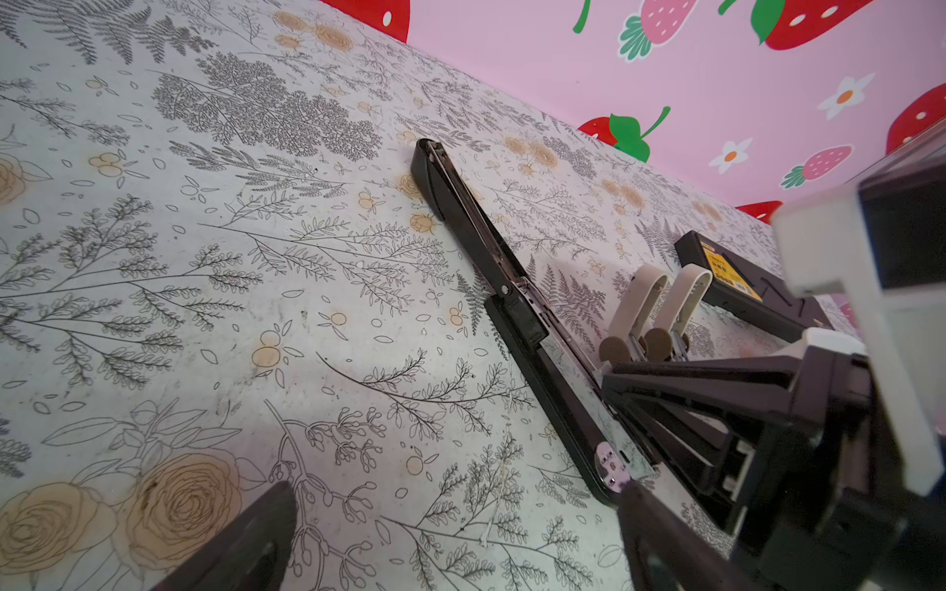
How far left/right must the TCP travel to sit in line with the yellow label at column 724, row 274?
(A) right 0.318 meters (B) left 0.318 meters
A
How far forward until the jaws are level with the yellow label at column 724, row 274?
(A) 0.166 meters (B) 0.301 meters
B
